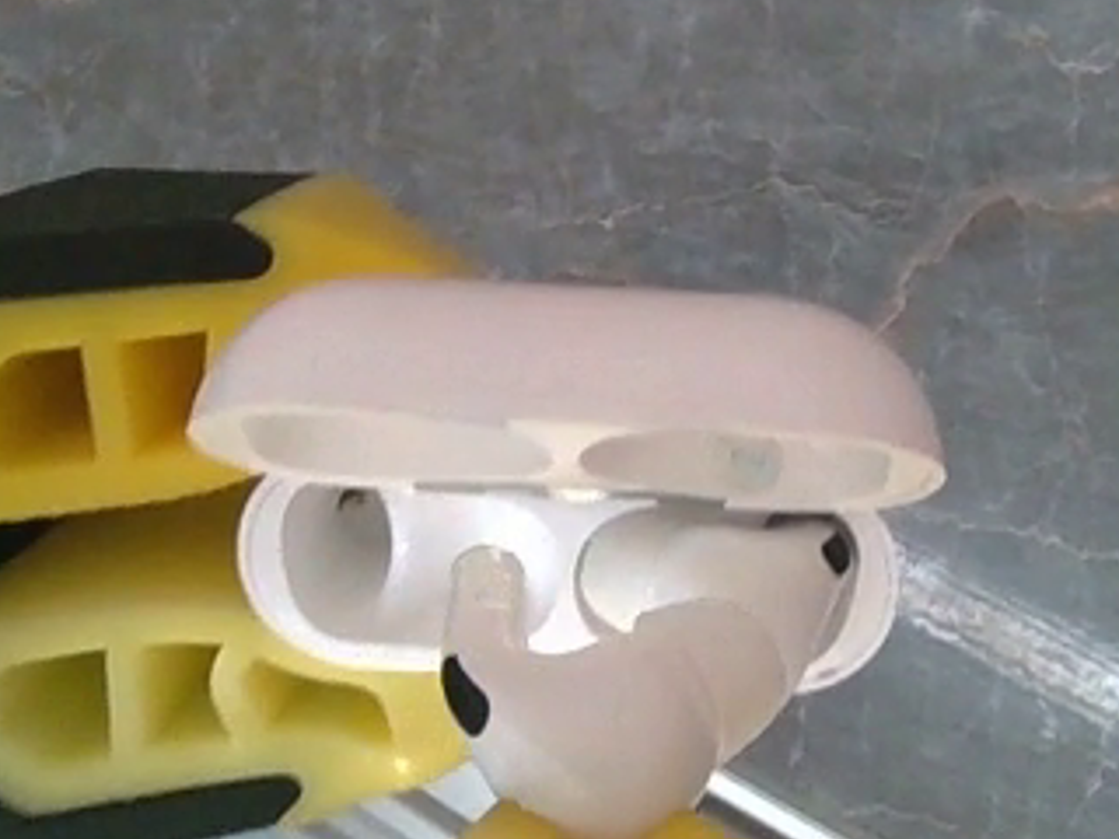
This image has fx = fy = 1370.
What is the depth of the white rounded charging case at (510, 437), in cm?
12.1
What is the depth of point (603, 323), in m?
0.105
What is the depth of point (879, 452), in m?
0.103
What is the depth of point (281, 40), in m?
0.408
